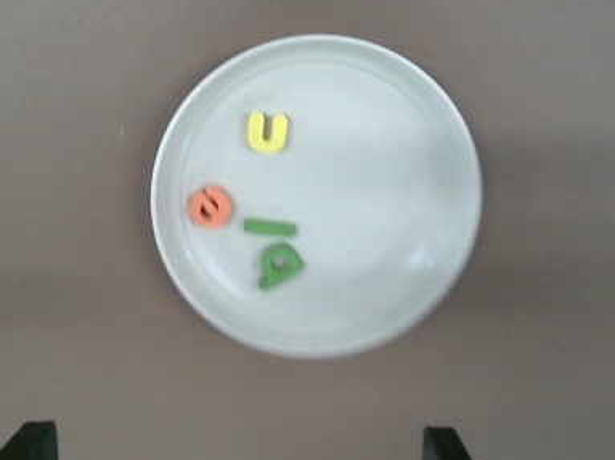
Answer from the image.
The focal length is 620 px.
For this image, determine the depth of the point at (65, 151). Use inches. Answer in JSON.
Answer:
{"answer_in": 15.0}
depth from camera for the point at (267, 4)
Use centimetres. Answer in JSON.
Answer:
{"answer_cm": 36.4}
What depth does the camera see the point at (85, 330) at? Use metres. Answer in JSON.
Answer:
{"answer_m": 0.415}
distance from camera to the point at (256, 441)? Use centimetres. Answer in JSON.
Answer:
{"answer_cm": 44.6}
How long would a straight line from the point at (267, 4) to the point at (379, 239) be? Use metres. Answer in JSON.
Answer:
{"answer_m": 0.163}
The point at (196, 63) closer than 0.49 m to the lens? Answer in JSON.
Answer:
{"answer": true}
